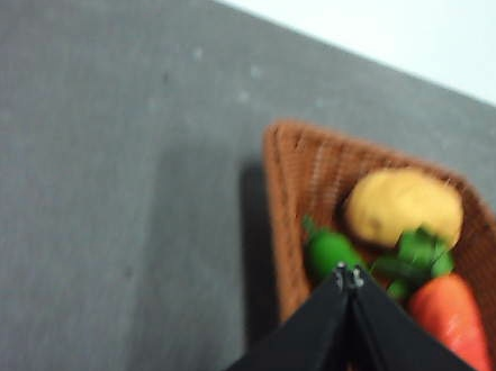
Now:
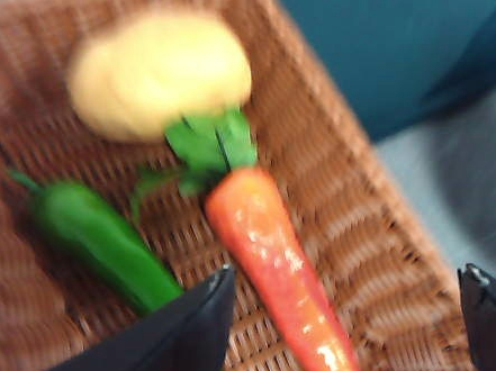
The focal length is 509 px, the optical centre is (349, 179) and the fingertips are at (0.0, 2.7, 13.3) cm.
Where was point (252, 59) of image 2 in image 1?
[462, 226]
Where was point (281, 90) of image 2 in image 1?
[476, 252]
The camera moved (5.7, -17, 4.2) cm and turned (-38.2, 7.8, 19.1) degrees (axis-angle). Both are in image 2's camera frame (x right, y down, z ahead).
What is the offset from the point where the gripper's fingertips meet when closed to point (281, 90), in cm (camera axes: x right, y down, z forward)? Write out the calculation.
Same point in image 1: (476, 252)
Lens distortion: small
Without the rotation = (476, 252) rotated by (38.2, -7.8, -19.1) degrees = (373, -150)
Shift in y = -150 − 90 = -240 px
Pixels from centre = -150 − 179 = -329 px
Depth = (focal length × move down − pixels from centre × move ahead) / shift = (509 × (-17) − (-329) × 4.2) / (-240) = (-8653 − (-1381.8)) / (-240) = -7271.2 / (-240) = 30.3 cm
Right of the camera = (x − centre x) × depth / focal length = (281 − 349) × 30.3 / 509 = -4.0 cm
Down from the camera = (y − centre y) × depth / focal length = (90 − 179) × 30.3 / 509 = -5.3 cm
Offset = (right, down, depth) − fingertips = (-4.0, -5.3, 30.3) − (0.0, 2.7, 13.3) = (-4.0, -8.0, 17.0) cm
Between the fingers? no
